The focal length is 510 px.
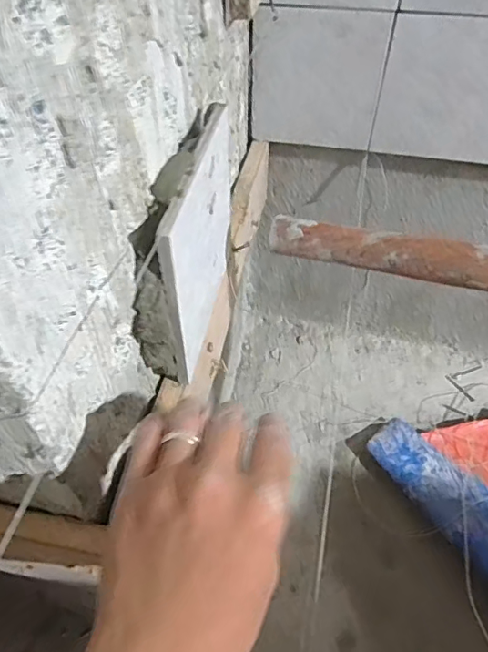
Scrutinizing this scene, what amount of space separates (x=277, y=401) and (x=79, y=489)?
557mm

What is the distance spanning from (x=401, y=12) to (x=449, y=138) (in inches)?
5.77

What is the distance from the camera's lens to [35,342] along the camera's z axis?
0.696 ft

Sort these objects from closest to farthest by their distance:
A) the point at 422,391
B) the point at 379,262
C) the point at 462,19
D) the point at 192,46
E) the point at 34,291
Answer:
the point at 34,291, the point at 192,46, the point at 379,262, the point at 462,19, the point at 422,391

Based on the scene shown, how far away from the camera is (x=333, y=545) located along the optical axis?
0.690m

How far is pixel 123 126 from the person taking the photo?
9.61 inches

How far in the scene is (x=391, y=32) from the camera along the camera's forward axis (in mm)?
484

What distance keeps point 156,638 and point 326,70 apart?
0.518 m

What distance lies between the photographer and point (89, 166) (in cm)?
22.1

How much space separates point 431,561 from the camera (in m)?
0.673

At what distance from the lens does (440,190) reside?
2.087 feet

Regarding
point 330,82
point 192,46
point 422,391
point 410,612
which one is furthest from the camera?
point 422,391

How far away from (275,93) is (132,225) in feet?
1.149

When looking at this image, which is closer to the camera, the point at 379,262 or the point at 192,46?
the point at 192,46

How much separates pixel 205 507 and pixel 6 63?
182 millimetres

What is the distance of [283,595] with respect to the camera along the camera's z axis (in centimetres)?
66.2

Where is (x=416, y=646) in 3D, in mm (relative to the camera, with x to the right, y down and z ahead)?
(194, 360, 617)

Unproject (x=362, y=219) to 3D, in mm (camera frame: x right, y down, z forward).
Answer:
(159, -145, 684)

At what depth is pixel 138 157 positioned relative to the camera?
0.882ft

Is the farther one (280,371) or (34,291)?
(280,371)

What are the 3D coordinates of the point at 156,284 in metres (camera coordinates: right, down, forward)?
(-0.053, -0.025, 0.299)

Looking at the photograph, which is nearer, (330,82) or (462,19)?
(462,19)

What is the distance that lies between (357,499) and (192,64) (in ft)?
1.978
